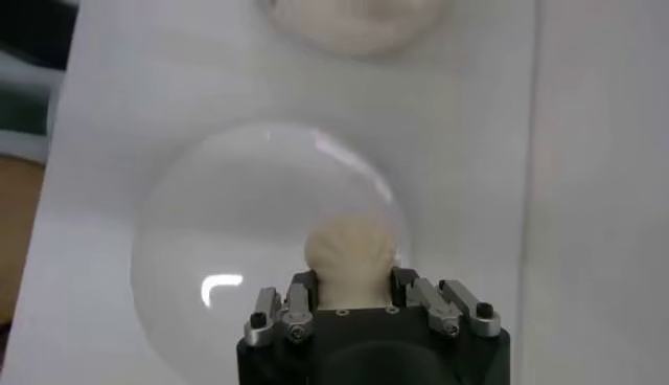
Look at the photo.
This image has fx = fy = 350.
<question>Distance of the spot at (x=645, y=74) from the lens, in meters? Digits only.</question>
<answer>0.51</answer>
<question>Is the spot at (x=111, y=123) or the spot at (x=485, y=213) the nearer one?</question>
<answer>spot at (x=111, y=123)</answer>
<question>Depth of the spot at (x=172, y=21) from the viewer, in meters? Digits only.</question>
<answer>0.42</answer>
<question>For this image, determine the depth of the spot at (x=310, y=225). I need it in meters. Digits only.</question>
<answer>0.42</answer>
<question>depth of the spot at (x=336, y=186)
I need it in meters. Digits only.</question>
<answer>0.43</answer>
